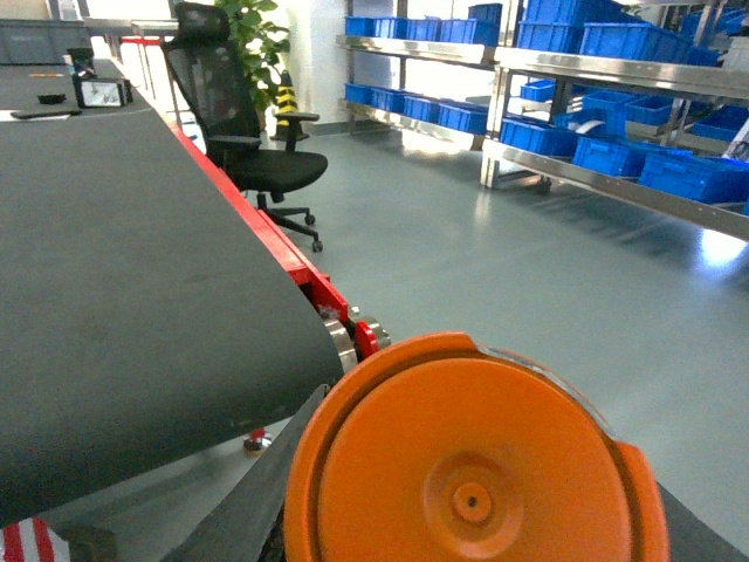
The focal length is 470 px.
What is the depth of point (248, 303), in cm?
53.9
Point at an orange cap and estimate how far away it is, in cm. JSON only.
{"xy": [448, 451], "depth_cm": 6.6}
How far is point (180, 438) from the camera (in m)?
0.42
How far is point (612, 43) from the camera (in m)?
2.33
